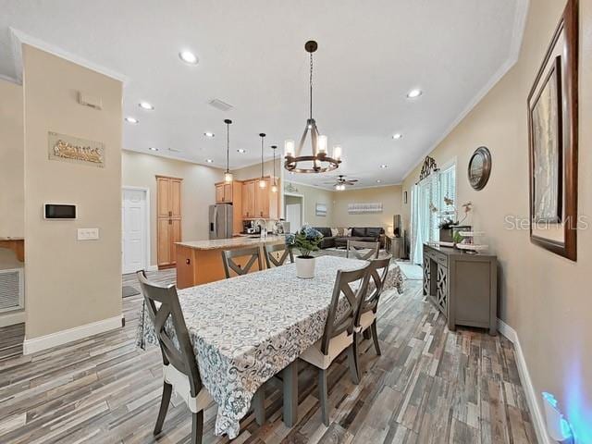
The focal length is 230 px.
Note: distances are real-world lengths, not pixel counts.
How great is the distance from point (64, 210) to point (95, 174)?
0.49 metres

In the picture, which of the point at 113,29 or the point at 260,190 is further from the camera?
the point at 260,190

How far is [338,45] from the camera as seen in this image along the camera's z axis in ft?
7.00

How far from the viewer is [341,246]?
31.8 ft

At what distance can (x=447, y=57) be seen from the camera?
2297mm

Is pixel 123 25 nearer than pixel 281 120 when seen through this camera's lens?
Yes

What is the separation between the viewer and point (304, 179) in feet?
29.1

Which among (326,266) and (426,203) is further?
(426,203)

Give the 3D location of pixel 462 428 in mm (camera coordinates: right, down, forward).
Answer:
(1049, 1307, 1446)

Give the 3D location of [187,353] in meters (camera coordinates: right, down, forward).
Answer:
(-0.52, 0.63, 1.09)

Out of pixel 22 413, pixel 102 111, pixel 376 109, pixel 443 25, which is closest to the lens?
pixel 22 413

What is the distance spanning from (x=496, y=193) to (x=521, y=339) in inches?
60.1

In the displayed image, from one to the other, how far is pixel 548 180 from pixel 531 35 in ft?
4.58

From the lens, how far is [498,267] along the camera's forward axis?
8.57 feet

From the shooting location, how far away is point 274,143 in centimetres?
487

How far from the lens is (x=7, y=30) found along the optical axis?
2.08m

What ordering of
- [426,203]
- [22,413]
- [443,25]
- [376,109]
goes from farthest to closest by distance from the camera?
[426,203] > [376,109] > [443,25] > [22,413]

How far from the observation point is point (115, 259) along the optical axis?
109 inches

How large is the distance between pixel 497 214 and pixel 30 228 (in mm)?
4962

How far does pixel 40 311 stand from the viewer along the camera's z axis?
2.30 meters

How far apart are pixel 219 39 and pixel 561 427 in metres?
3.36

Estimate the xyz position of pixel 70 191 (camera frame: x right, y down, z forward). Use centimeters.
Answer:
(-243, -33, 247)

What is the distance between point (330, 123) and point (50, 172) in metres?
3.62
